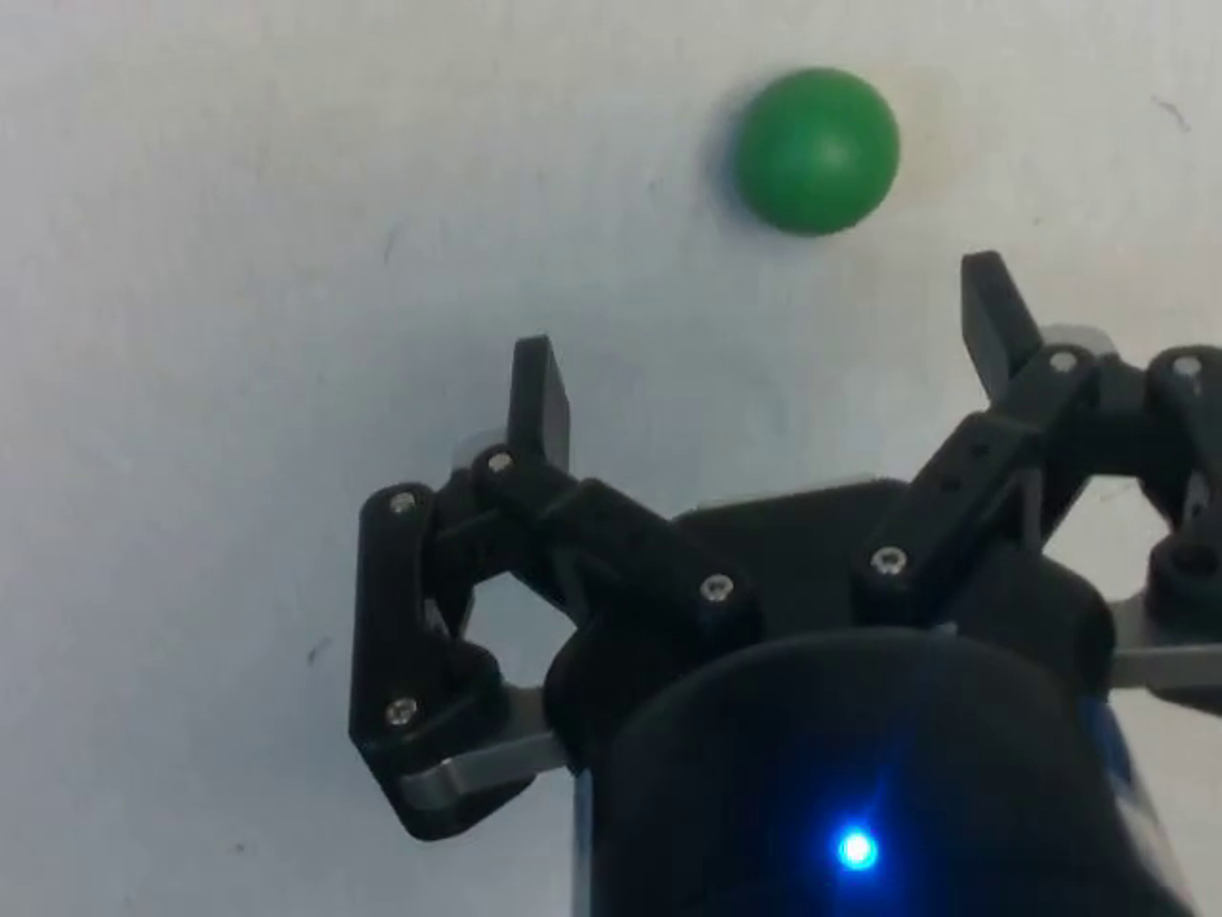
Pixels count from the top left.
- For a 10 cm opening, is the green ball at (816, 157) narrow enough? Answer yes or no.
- Yes
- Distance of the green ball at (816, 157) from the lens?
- I'd say 29.6 cm.
